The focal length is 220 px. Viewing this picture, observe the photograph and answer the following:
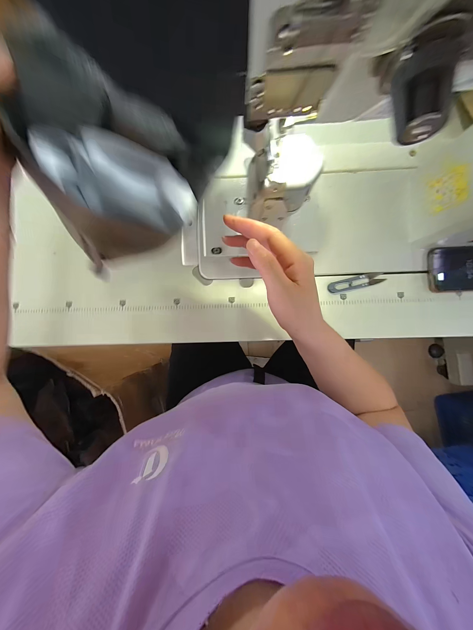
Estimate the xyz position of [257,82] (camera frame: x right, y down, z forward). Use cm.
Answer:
(1.1, -11.9, 11.2)

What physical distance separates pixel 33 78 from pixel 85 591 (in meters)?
0.396

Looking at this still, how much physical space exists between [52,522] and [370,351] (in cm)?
117.5

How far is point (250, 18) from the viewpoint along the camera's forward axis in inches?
3.13

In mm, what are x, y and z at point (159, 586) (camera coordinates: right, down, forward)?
(-47, 165, 133)

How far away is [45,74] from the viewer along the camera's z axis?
200mm

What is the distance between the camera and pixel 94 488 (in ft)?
0.562

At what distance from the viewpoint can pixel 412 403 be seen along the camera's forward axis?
1.095 metres

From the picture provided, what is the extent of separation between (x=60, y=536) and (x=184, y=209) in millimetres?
262

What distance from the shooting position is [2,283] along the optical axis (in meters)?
0.228

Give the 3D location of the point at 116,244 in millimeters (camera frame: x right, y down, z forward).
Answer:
(-151, -88, 275)

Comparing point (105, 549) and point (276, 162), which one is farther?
point (276, 162)

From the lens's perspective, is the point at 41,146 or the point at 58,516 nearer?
the point at 58,516

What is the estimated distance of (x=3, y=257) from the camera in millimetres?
216

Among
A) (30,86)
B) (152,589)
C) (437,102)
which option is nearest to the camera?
(437,102)

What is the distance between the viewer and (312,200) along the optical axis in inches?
15.17

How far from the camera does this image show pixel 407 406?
43.72 inches

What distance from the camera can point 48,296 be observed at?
0.398 m

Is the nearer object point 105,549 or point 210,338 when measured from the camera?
point 105,549

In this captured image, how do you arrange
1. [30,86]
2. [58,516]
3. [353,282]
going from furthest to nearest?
[353,282], [30,86], [58,516]

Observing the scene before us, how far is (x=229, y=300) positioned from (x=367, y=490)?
0.985ft

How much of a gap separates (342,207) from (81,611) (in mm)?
516

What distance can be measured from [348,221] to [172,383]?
553 millimetres
